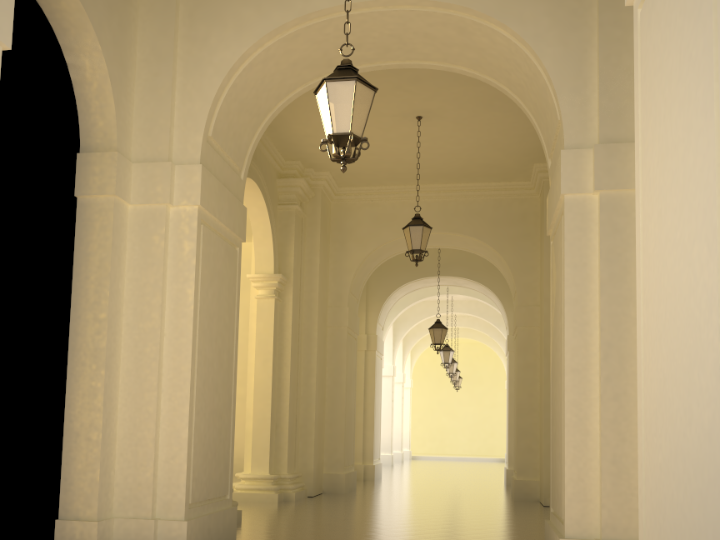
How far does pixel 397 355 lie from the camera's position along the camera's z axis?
3273 cm

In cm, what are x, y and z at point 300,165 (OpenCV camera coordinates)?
(-118, -203, 1481)

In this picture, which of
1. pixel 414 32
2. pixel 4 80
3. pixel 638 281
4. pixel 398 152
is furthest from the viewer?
pixel 398 152

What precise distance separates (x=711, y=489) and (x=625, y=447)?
4.17m

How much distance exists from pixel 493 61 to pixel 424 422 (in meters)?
34.7

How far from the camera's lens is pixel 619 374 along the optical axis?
253 inches

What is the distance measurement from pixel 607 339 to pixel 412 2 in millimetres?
3869

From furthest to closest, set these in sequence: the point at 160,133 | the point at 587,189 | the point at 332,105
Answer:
the point at 160,133
the point at 587,189
the point at 332,105

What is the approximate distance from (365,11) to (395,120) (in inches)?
194

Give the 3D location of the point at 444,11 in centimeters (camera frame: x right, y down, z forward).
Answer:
(85, -258, 778)

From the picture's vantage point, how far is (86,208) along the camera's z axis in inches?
287

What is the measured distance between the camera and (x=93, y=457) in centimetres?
674

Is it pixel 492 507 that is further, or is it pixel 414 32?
pixel 492 507

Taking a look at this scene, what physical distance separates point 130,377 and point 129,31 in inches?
139

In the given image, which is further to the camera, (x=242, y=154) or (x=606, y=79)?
(x=242, y=154)

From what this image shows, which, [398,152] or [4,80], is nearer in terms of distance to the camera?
[4,80]

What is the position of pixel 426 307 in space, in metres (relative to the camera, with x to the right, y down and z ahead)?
(2.65, 1.50, 29.28)

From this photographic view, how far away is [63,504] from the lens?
6.68 metres

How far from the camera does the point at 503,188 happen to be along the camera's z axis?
619 inches

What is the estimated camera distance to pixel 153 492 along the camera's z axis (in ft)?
22.6

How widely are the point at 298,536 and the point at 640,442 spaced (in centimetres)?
627

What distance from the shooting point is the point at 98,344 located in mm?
6975

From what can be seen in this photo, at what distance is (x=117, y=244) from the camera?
23.9ft
